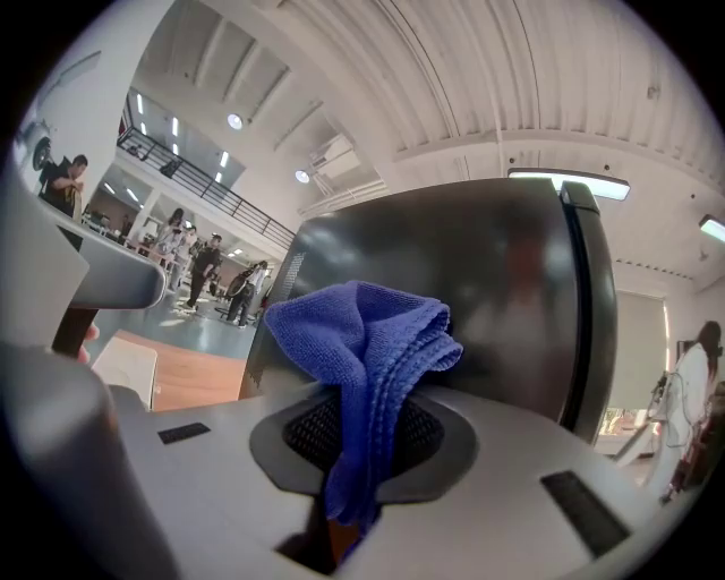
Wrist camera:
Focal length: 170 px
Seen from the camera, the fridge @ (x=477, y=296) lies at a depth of 9 centimeters.
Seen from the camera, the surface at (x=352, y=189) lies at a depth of 495 centimeters.
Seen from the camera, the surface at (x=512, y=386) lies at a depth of 7 centimeters.
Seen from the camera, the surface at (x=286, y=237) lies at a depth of 645 centimeters.
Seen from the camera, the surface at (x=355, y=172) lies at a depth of 492 centimeters.
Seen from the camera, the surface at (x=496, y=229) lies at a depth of 10 centimeters.
